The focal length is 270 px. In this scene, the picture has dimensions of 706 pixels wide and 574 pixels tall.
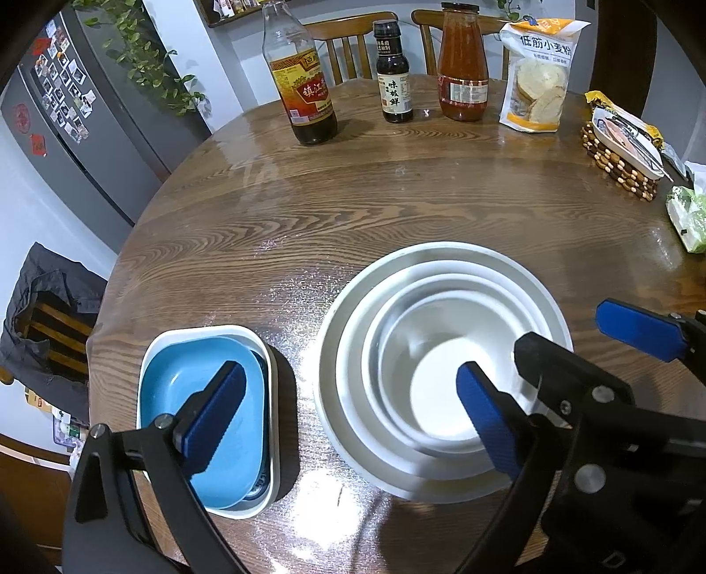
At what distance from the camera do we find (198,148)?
45.3 cm

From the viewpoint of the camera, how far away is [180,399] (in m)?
0.182

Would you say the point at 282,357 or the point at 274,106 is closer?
the point at 282,357

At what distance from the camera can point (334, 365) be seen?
13.6 cm

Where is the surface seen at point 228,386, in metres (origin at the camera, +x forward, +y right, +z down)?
(0.091, -0.048, 0.037)

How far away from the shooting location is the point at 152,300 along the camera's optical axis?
0.262 metres

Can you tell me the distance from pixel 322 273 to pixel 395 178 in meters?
0.136

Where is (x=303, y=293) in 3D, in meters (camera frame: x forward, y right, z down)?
(0.226, -0.043, 0.004)

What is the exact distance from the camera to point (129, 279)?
295 millimetres

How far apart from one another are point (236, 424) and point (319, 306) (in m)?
0.115

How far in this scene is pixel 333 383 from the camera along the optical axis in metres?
0.131

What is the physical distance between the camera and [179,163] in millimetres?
981

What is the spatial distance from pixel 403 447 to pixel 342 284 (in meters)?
0.140

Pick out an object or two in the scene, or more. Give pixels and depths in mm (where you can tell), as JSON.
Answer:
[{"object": "green packet", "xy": [689, 217]}, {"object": "small dark sauce bottle", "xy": [394, 80], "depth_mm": 273}, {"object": "blue rectangular dish", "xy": [231, 449], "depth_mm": 161}, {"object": "round wooden table", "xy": [353, 212], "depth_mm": 260}, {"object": "vinegar bottle", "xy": [305, 84], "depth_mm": 254}, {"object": "white rectangular dish", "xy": [265, 353], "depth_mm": 174}]

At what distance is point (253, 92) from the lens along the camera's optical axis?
1.090m

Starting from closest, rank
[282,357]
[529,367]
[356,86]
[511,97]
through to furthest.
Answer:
[529,367] < [282,357] < [511,97] < [356,86]

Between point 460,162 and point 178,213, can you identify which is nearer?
point 460,162

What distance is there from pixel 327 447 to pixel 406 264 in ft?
0.436
